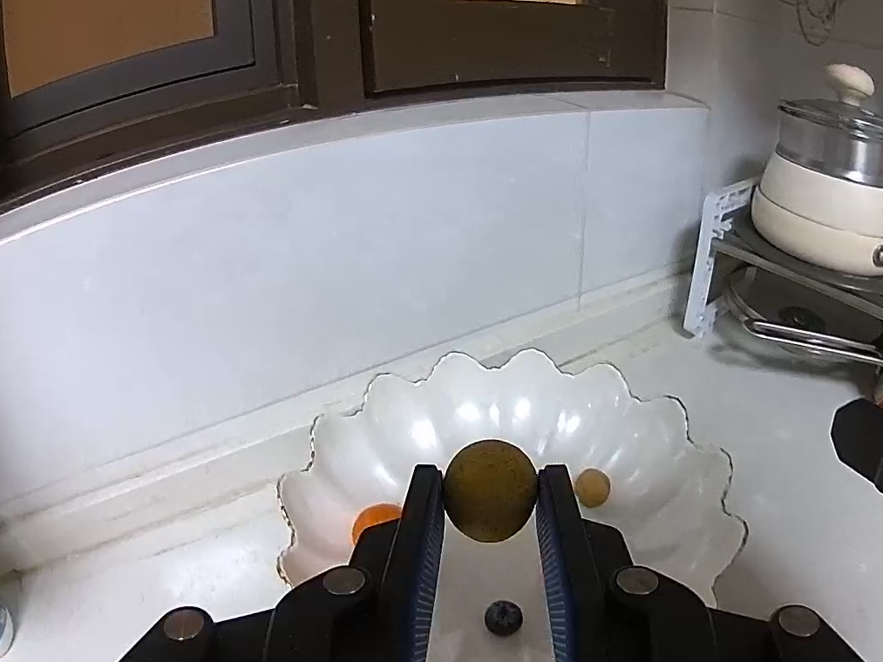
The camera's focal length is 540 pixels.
Q: Which way, left or right, should the white scalloped dish at (679, 449) be dragged across the image to reach the dark blueberry?
A: Left
Q: If the white scalloped dish at (679, 449) were picked up and set down at the round olive-brown fruit at (489, 490), which way would it have moved across the image: left or right?
A: Left
Q: In camera depth, does carrying the white scalloped dish at (679, 449) to the round olive-brown fruit at (489, 490) take it farther from the lens or closer to the lens?
A: Closer
Q: Considering the gripper fingers open to 5 cm, is the round olive-brown fruit at (489, 490) narrow enough to fit between them?
A: Yes
Q: i want the dark blueberry at (502, 619) where the small tan fruit at (594, 486) is. how far left/right, up/down and forward/back in camera terms?
A: Right 6.7 cm; up 6.0 cm; forward 8.2 cm
Q: Direction in the image for moving the dark blueberry to the white scalloped dish at (679, 449)? Answer up or down.
A: Up
Q: Direction in the image for moving the dark blueberry to the round olive-brown fruit at (489, 490)? Answer up or down.
A: Up
